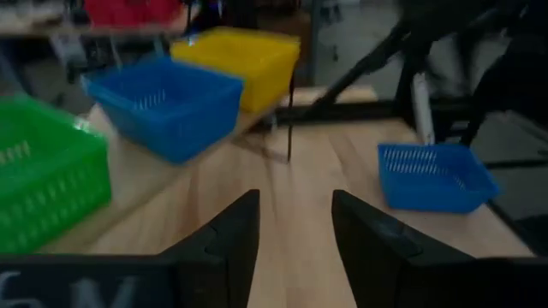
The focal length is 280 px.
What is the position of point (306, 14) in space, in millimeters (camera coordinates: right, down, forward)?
(243, -1106, 2156)

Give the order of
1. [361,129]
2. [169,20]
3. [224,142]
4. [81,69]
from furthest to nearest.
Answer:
[81,69]
[169,20]
[361,129]
[224,142]

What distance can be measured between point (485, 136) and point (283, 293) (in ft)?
8.043

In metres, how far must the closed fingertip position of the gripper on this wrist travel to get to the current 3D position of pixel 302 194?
0.354

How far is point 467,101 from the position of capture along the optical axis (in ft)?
2.253

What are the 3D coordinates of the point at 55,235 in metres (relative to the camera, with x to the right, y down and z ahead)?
(-0.167, 0.060, 0.207)

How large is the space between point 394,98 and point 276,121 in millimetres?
305

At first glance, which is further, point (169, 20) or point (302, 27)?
point (302, 27)

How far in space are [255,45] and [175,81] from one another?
0.450 feet

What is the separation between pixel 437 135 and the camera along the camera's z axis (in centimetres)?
68.6

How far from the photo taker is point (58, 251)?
20.5 centimetres

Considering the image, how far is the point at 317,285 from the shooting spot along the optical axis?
1.092ft

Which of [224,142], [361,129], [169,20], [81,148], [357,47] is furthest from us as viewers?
[357,47]

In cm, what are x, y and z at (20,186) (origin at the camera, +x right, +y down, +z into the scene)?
(-15.7, 1.8, 16.8)

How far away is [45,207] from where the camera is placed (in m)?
0.189

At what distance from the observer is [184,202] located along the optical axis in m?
0.446

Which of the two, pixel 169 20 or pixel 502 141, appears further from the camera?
pixel 502 141

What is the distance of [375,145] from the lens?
575mm

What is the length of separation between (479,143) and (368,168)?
80.90 inches

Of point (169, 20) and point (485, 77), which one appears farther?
point (169, 20)

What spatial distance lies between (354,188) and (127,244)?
35.8cm

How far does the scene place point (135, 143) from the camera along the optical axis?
31.5 cm

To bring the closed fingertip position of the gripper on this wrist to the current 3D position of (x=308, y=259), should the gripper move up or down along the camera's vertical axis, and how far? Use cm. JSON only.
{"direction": "down", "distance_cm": 11.6}

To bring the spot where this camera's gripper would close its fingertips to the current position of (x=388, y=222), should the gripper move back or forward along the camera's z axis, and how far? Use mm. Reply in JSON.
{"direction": "back", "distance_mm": 33}

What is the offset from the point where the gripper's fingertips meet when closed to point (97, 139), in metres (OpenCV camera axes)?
(-0.148, -0.032, 0.102)

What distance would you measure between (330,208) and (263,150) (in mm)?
193

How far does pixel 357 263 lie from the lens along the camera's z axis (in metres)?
0.083
